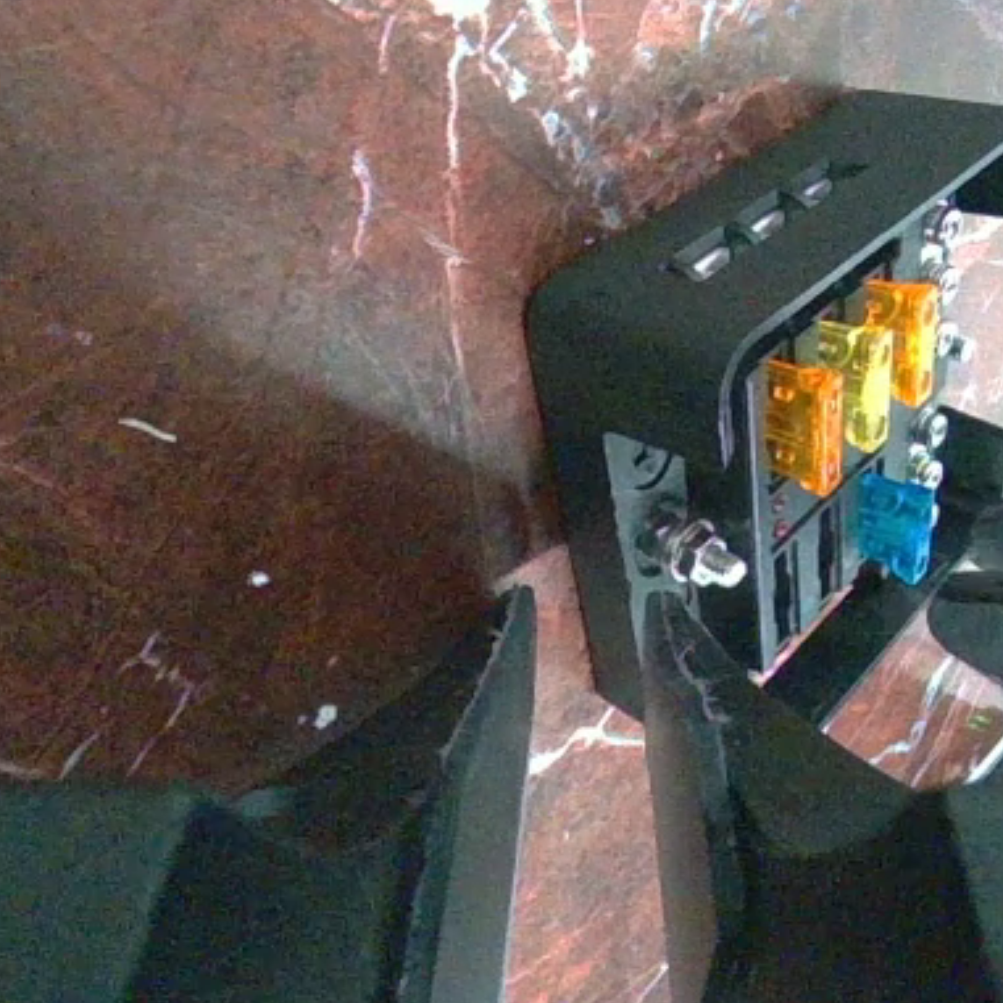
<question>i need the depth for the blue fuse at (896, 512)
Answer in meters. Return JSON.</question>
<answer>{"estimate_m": 0.168}</answer>
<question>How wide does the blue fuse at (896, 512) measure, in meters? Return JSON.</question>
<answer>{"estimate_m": 0.012}</answer>
